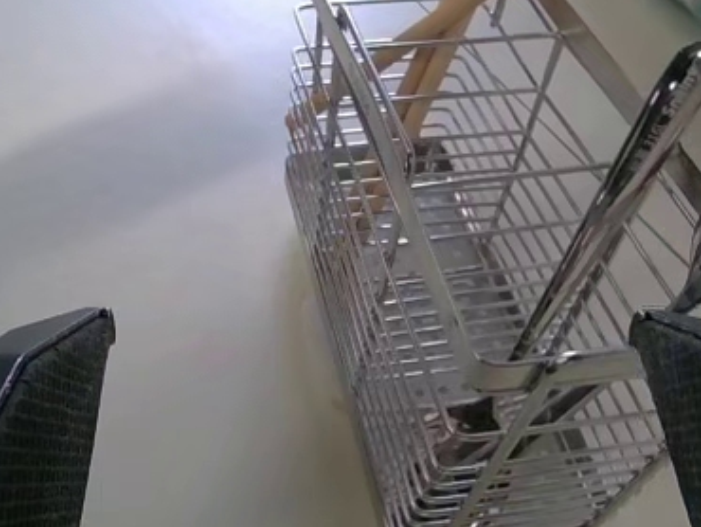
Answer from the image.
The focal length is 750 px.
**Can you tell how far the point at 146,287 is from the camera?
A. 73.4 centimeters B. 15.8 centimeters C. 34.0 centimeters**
C

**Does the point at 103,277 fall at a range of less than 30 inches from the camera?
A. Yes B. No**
A

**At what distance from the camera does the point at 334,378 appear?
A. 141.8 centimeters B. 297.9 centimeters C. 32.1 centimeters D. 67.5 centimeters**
C

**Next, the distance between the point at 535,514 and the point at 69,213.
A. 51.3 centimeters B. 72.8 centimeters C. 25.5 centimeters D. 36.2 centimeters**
C

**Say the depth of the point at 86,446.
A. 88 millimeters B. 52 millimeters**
A

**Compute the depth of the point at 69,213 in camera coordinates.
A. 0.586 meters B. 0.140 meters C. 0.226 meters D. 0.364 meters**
D

